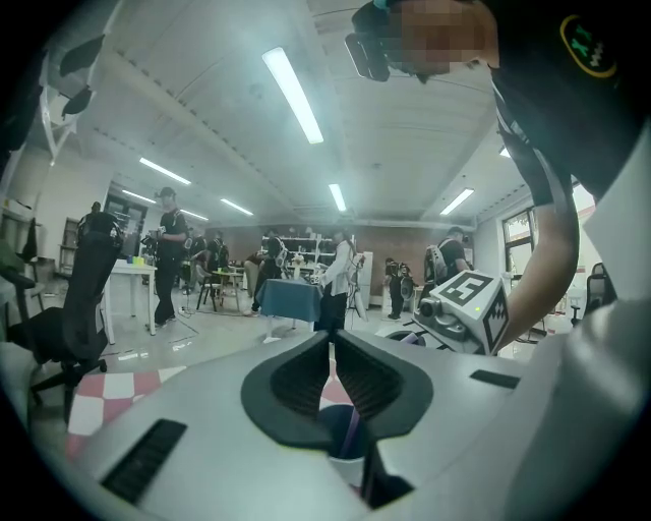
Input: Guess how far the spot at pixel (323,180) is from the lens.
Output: 122.7 in.
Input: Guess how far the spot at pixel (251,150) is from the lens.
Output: 86.7 in.
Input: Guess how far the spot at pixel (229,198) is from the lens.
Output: 157.6 in.
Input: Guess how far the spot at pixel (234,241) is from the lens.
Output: 183.6 in.
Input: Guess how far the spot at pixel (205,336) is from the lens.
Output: 56.3 in.
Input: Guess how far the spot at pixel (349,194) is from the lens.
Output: 135.5 in.
